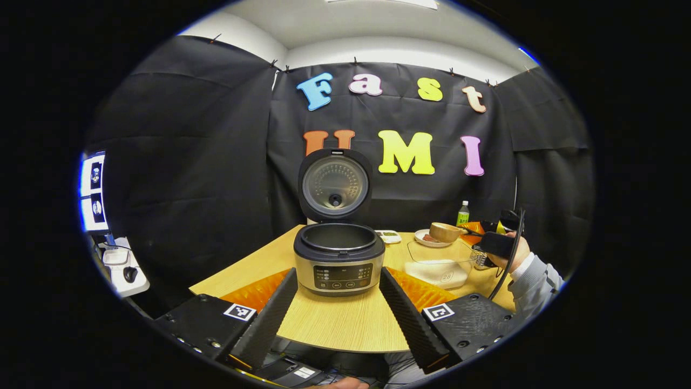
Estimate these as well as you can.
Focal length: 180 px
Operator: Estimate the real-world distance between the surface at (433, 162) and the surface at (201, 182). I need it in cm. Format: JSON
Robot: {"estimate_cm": 125.8}
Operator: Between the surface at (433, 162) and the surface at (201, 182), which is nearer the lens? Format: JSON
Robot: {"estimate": "surface at (201, 182)"}
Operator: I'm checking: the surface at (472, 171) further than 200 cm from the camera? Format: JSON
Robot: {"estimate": false}
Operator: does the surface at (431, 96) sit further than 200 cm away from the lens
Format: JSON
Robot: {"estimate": false}
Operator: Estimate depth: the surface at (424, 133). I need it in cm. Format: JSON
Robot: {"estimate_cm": 90.5}
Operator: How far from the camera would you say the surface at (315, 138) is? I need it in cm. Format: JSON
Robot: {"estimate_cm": 95.4}
